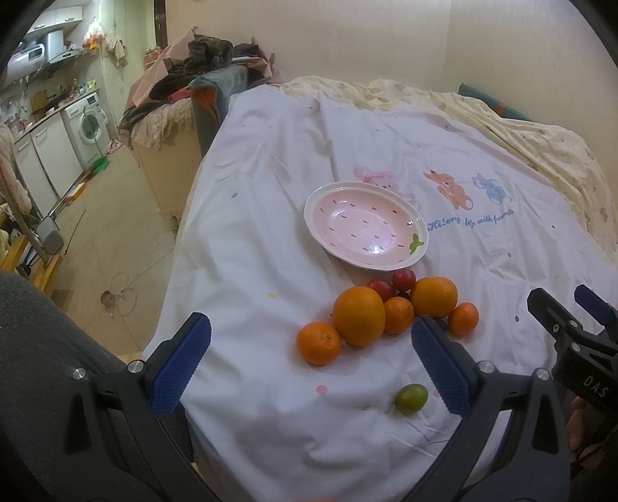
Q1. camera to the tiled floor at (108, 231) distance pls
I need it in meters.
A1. roughly 1.018m

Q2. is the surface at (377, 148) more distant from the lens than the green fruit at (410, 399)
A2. yes

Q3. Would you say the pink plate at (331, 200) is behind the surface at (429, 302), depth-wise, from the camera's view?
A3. yes

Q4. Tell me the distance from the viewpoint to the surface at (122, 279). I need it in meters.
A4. roughly 0.827m

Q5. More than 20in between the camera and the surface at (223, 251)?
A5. no

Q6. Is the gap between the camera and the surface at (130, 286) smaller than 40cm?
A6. no

